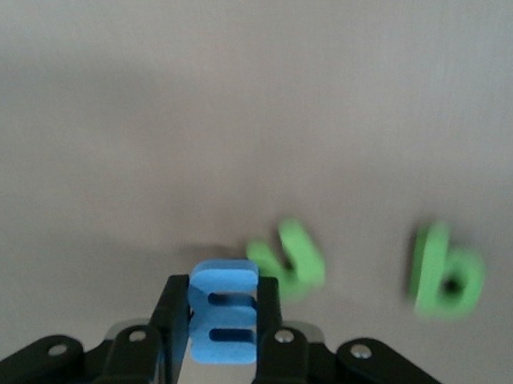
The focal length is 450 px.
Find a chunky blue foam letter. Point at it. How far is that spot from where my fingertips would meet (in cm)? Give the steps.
Where the fingertips would meet: pixel (221, 319), depth: about 16.4 cm
Chunky blue foam letter: pixel (222, 312), depth: about 14.9 cm
Forward = object depth - fingertip depth = 14.9 - 16.4 = -1.5 cm
Right of the fingertips: about 0.1 cm
Down from the fingertips: about -0.8 cm
Total distance = sqrt(forward^2 + right^2 + down^2) = sqrt((-1.5)^2 + 0.1^2 + (-0.8)^2) = 1.7 cm
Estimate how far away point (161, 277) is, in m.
0.175
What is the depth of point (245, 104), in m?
0.164
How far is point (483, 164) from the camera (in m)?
0.168
